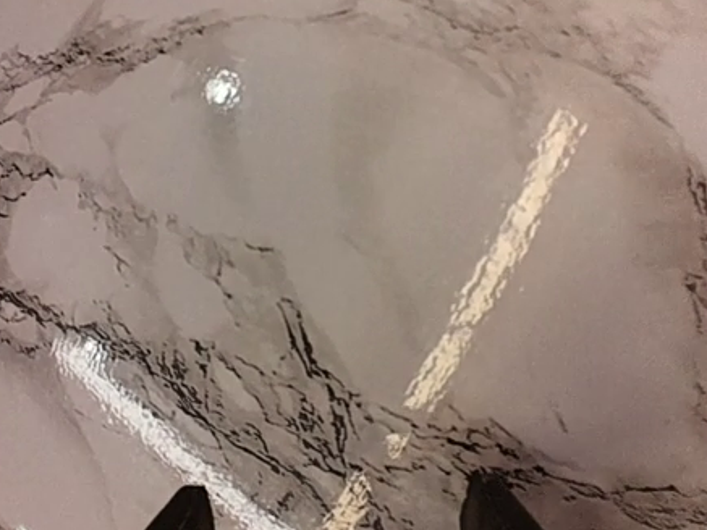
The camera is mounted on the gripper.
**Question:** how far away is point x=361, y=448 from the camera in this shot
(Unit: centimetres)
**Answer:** 13.2 centimetres.

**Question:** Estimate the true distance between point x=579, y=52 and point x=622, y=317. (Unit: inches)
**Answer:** 2.5 inches.

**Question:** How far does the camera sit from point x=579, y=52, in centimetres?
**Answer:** 12.0 centimetres.

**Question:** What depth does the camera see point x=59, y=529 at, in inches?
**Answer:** 6.5 inches.

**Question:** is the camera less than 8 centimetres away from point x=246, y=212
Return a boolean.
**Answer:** False

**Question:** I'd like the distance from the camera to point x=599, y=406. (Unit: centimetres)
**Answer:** 11.4 centimetres.

